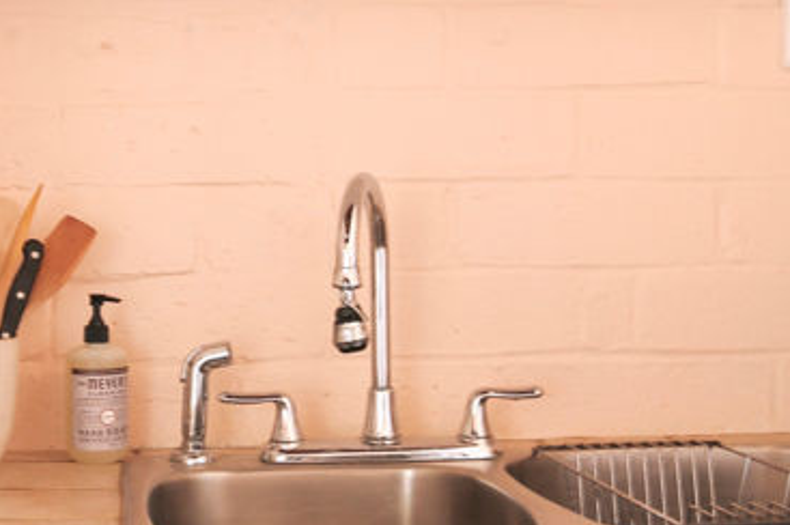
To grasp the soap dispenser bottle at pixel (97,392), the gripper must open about 0.06 m.
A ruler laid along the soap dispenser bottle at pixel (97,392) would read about 0.19 m.
